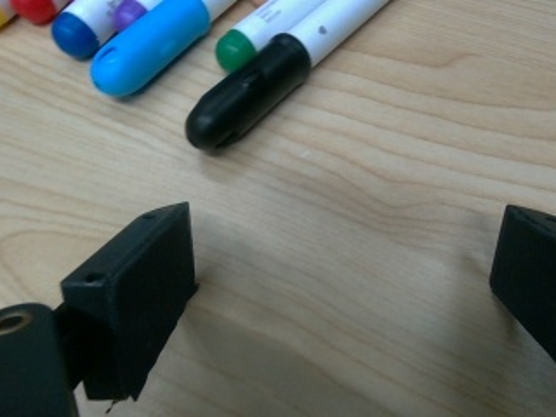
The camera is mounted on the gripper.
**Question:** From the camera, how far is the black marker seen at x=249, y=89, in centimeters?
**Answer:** 11.4 cm

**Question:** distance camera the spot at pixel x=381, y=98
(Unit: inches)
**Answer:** 5.1 in

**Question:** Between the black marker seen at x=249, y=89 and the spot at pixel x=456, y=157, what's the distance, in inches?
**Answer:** 2.7 in

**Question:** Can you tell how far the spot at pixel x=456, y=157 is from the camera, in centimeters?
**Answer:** 11.6 cm

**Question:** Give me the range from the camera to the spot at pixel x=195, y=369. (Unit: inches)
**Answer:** 3.7 in

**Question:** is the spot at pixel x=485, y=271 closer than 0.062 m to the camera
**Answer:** No

